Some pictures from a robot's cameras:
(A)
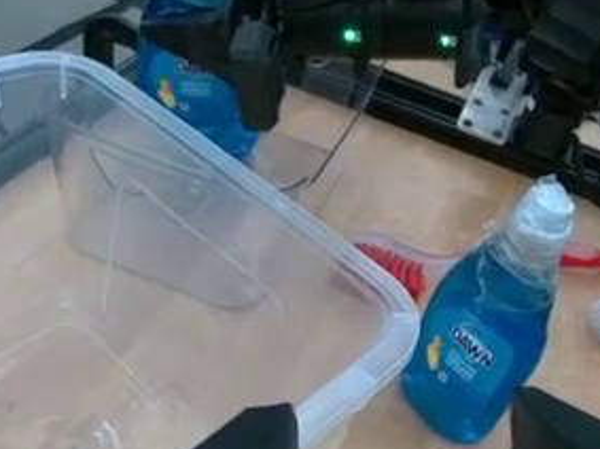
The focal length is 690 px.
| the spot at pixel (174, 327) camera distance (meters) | 0.437 |
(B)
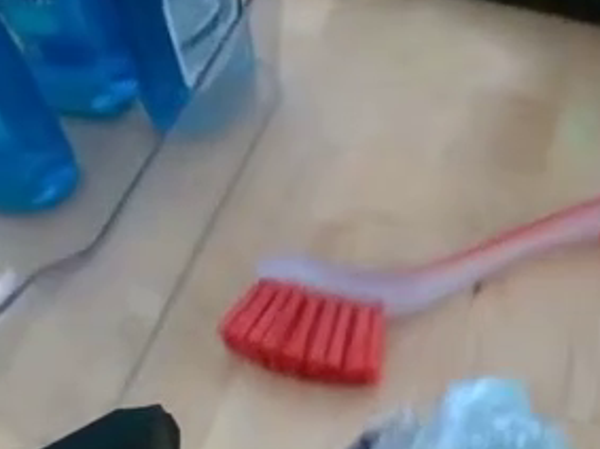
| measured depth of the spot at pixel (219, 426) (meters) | 0.270 |
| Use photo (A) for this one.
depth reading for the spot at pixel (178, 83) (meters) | 0.491 |
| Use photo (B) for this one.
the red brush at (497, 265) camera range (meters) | 0.295 |
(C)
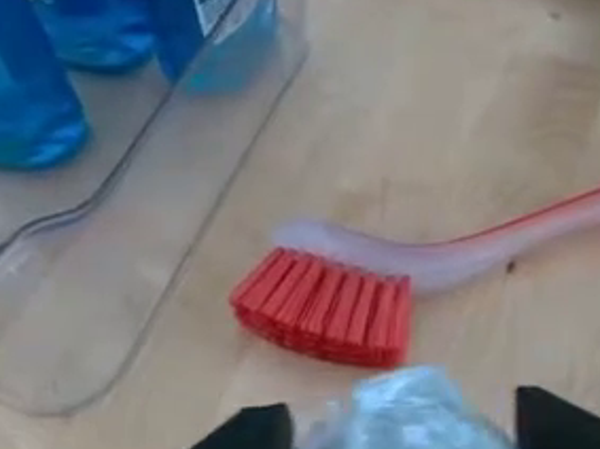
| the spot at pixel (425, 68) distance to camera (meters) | 0.340 |
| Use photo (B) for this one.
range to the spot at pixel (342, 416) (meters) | 0.268 |
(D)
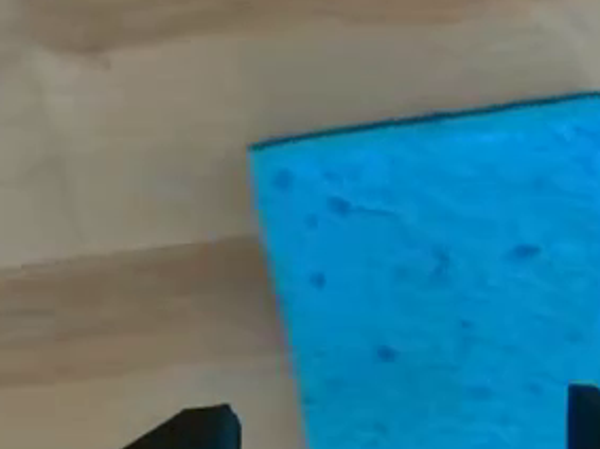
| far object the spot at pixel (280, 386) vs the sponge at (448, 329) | spot at pixel (280, 386) |
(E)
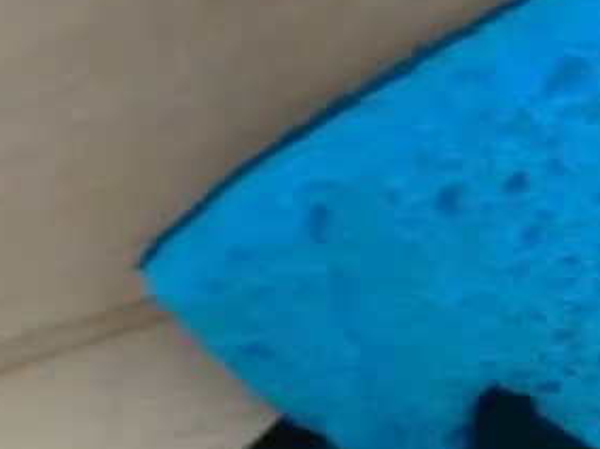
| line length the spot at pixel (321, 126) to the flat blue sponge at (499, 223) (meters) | 0.026 |
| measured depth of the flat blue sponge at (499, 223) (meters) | 0.086 |
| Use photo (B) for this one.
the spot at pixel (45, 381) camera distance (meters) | 0.288 |
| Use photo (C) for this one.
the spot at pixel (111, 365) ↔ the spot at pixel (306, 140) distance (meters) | 0.132 |
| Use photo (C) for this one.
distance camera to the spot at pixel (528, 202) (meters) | 0.290 |
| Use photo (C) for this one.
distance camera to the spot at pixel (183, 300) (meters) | 0.277 |
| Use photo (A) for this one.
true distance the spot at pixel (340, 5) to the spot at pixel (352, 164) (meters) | 0.218 |
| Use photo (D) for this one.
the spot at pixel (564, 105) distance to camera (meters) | 0.117 |
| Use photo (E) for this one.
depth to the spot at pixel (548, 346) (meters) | 0.096 |
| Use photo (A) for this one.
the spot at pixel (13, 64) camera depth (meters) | 0.358 |
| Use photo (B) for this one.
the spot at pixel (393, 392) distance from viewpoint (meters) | 0.273 |
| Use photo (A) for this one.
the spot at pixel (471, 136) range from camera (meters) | 0.677 |
